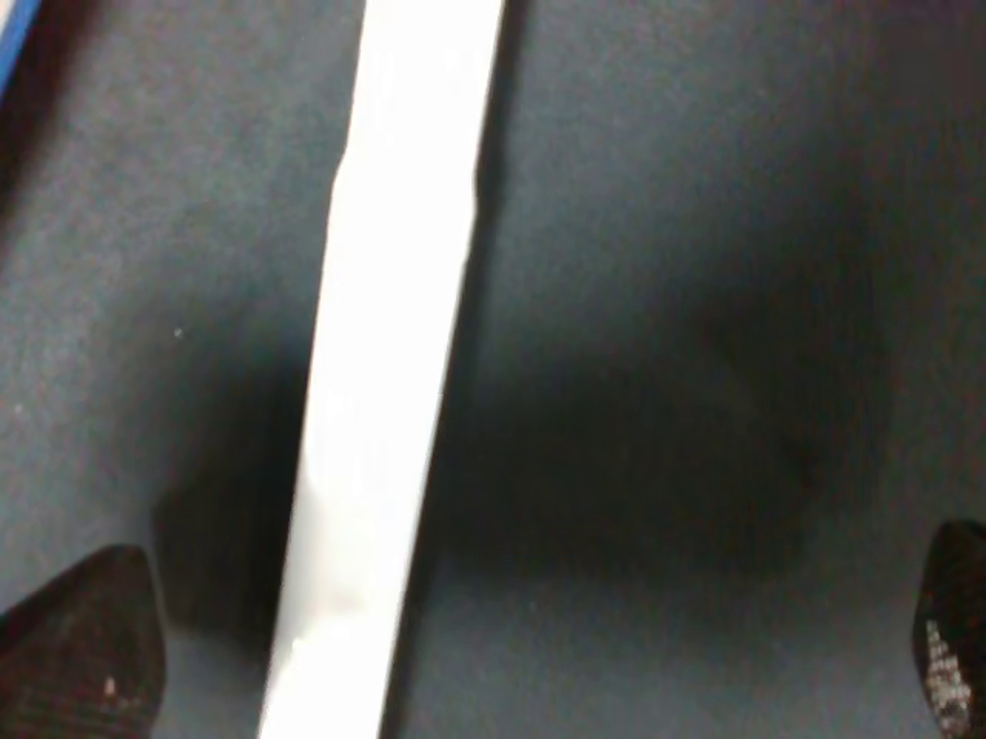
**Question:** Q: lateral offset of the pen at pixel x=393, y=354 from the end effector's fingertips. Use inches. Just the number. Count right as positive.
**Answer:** -0.6

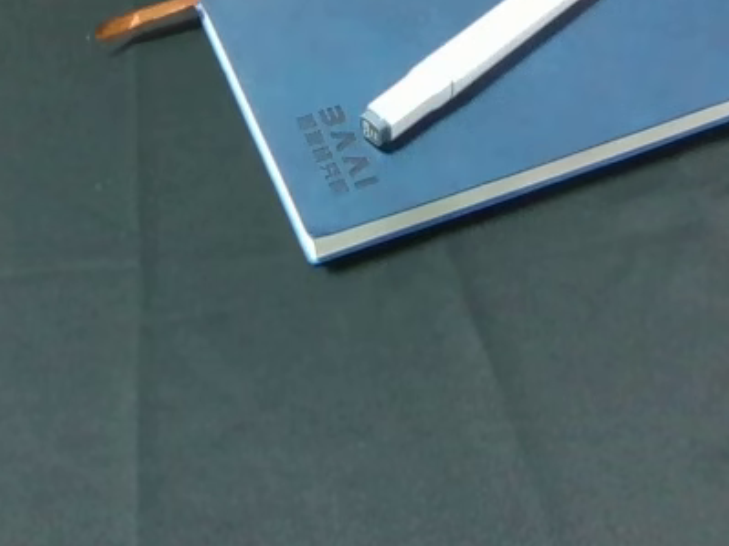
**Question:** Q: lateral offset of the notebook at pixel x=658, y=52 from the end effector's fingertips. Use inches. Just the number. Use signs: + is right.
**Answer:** 4.8

